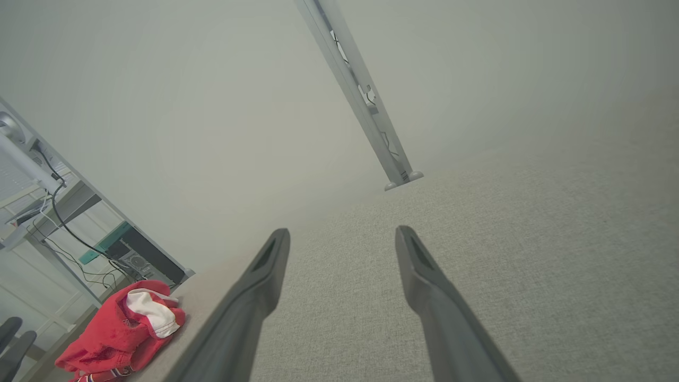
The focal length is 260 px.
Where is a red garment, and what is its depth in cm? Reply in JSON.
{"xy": [135, 322], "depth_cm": 40.9}
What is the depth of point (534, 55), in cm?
52.7
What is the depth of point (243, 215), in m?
0.89
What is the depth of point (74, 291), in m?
2.01
